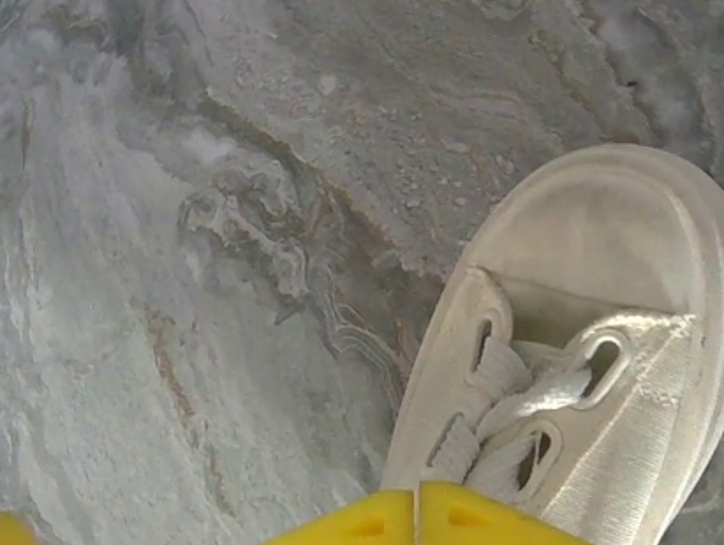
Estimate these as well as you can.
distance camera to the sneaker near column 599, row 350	7.3 in
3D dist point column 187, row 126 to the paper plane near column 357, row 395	not in view
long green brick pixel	not in view
